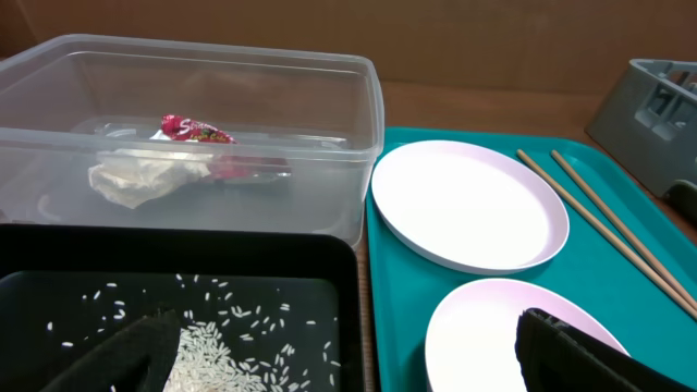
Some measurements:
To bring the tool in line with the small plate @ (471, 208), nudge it right.
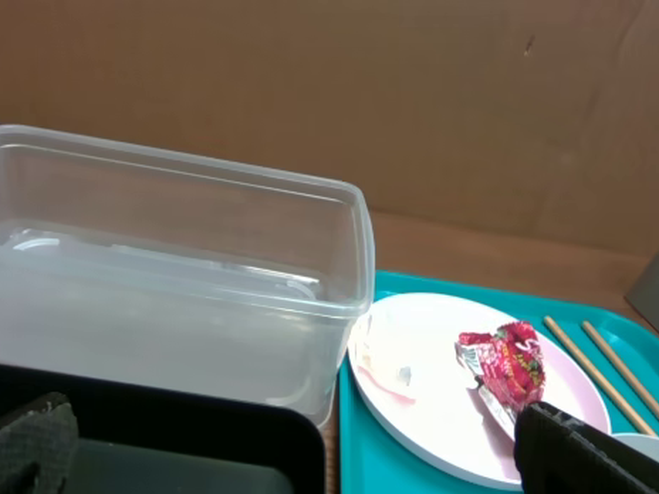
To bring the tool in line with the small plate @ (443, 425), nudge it right.
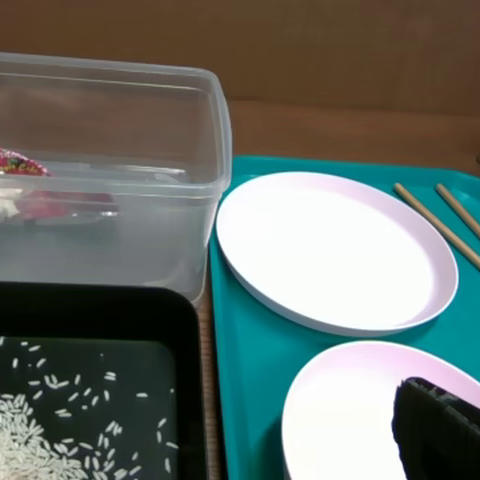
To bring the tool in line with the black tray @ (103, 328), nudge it left.
